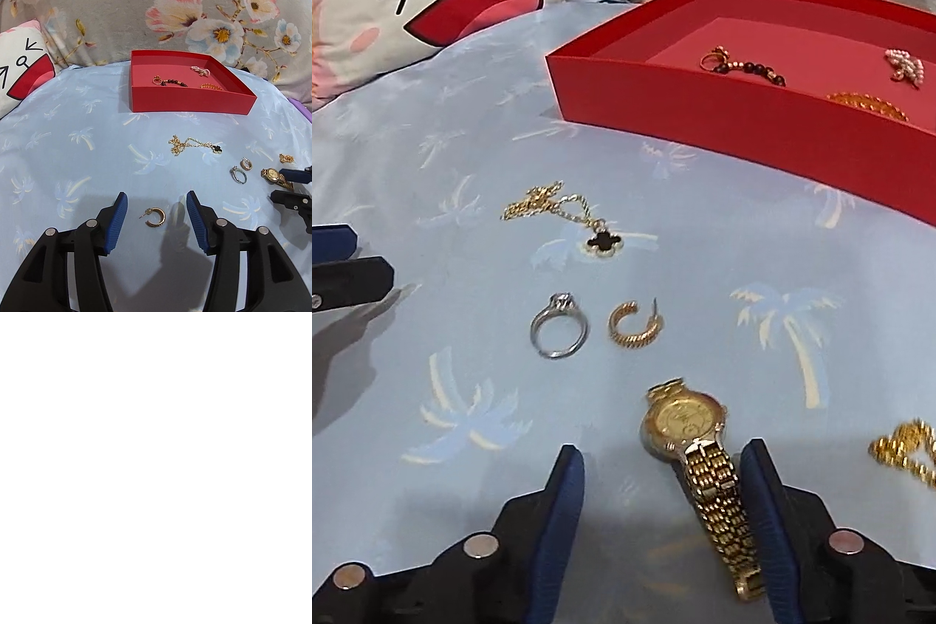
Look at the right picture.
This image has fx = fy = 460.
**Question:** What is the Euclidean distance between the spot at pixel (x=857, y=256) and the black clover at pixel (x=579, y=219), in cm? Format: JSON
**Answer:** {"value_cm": 12.3}

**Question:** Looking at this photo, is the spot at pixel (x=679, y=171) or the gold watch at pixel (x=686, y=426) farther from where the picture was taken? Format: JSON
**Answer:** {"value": "spot at pixel (x=679, y=171)"}

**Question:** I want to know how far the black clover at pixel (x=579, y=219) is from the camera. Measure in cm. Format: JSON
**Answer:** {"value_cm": 20.6}

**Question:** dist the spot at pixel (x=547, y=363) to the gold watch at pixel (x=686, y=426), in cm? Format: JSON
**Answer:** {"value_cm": 5.5}

